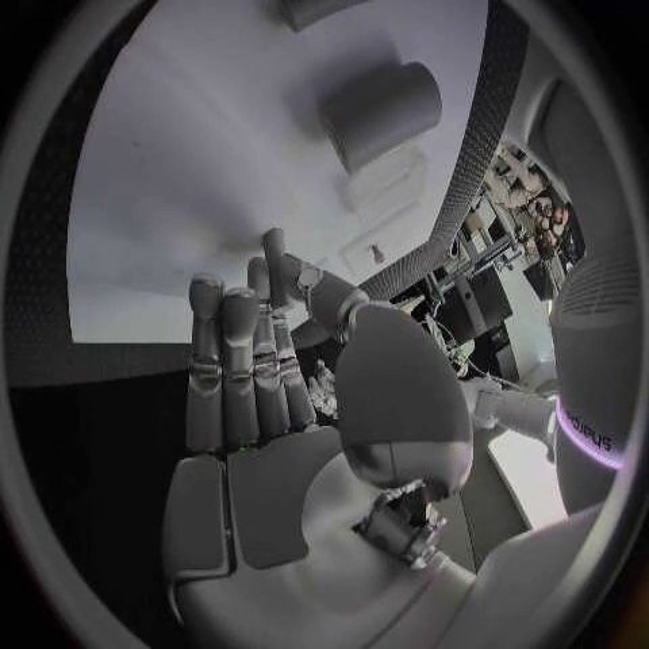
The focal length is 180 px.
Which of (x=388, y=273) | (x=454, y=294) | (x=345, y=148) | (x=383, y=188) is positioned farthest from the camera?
(x=454, y=294)

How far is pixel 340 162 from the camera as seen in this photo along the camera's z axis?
0.352ft

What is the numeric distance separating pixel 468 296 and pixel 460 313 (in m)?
0.108

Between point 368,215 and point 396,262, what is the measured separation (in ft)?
0.745

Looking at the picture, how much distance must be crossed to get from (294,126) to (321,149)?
2.4 cm

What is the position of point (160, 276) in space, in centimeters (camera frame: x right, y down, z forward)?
(-11.9, -2.8, 10.2)

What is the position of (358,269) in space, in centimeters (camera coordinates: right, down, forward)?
(6.4, -7.1, 28.8)

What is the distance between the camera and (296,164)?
0.316 ft

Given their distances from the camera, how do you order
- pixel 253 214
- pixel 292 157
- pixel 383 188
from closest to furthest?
1. pixel 292 157
2. pixel 253 214
3. pixel 383 188

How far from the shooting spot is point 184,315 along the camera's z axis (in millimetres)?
158

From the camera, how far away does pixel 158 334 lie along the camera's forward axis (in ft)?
0.500

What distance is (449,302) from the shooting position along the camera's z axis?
43.34 inches

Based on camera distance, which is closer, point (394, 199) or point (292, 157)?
point (292, 157)

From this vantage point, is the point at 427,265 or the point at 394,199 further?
the point at 427,265

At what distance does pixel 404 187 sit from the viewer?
0.470ft

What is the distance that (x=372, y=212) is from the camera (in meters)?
0.163

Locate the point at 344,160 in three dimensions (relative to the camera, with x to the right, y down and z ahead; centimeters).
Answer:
(1.2, -6.5, 7.6)

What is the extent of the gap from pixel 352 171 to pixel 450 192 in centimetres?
22.5

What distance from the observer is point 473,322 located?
3.126 ft

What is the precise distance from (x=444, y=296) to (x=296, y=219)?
134.7 centimetres

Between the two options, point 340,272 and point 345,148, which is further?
point 340,272

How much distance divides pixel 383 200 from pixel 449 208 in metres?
0.193

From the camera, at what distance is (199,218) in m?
0.091
